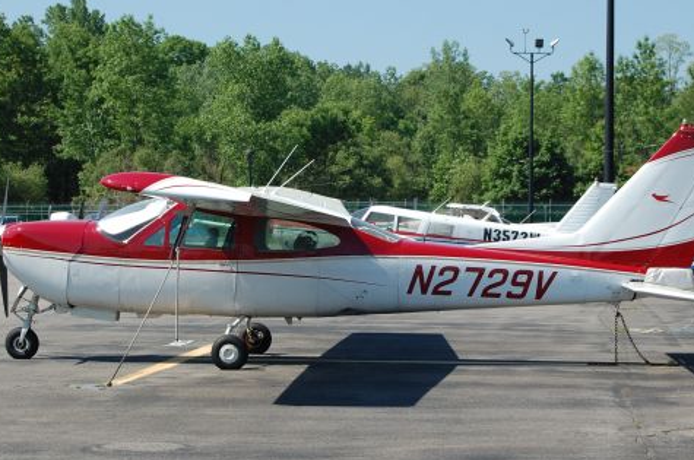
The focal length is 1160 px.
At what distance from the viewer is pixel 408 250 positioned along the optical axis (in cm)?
1428

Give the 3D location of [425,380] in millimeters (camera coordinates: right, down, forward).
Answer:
(921, 1758, 13568)

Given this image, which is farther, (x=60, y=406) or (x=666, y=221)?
(x=666, y=221)

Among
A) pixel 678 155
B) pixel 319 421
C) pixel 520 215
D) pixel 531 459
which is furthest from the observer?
pixel 520 215

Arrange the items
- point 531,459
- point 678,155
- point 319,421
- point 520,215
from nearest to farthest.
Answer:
point 531,459 → point 319,421 → point 678,155 → point 520,215

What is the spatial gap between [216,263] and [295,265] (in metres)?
0.97

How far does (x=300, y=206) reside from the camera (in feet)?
44.0

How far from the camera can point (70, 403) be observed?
38.2 feet

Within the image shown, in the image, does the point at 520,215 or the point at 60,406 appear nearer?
the point at 60,406

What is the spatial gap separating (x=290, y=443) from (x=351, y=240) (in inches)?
192

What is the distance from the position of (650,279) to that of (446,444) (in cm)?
530

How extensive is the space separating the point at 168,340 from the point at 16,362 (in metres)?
3.07

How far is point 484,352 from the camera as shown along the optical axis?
16.2m

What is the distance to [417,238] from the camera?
28.3m

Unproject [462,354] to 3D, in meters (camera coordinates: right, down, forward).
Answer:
(1.60, 1.72, 16.06)

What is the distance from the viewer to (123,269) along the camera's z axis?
1432cm

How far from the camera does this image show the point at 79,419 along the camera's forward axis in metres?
10.8

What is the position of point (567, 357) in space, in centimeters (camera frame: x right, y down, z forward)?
(299, 172, 1577)

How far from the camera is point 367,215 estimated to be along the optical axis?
30776mm

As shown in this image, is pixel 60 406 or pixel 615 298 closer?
pixel 60 406

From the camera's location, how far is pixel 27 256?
47.2 ft

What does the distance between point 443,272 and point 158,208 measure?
12.0ft

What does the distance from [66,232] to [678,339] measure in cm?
931
